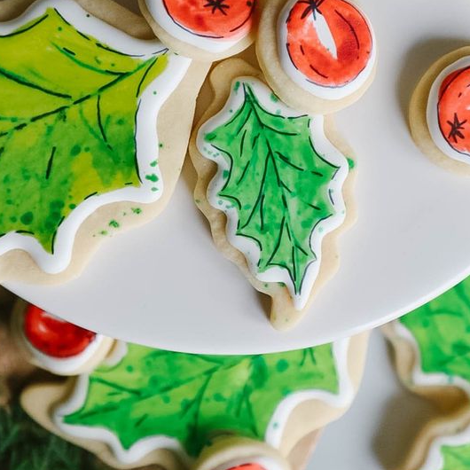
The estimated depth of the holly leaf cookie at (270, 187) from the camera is 13.6 in.
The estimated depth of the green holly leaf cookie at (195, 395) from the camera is 15.8 in.
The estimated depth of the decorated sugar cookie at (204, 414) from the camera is 15.9 in.
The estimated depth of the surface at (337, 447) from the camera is 16.6 in.
